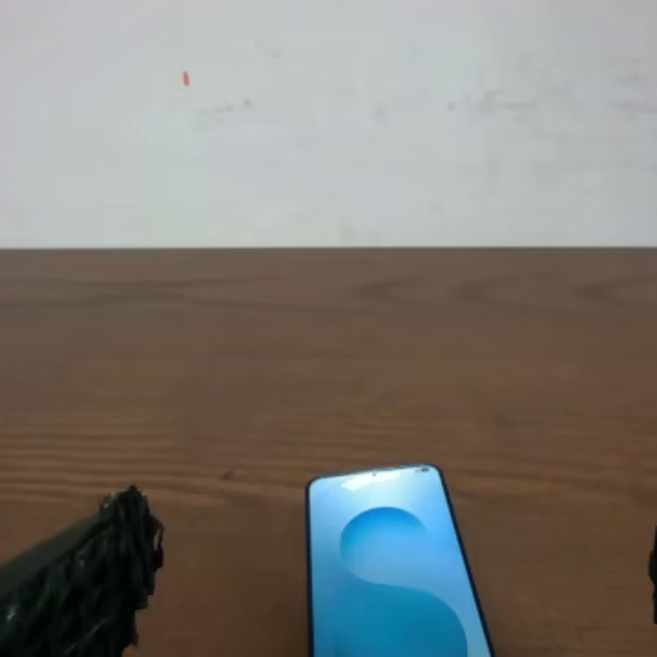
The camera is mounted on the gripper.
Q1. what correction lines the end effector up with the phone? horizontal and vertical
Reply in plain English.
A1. Approximately 0.4 cm left and 15.0 cm down.

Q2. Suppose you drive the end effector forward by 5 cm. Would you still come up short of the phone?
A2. Yes.

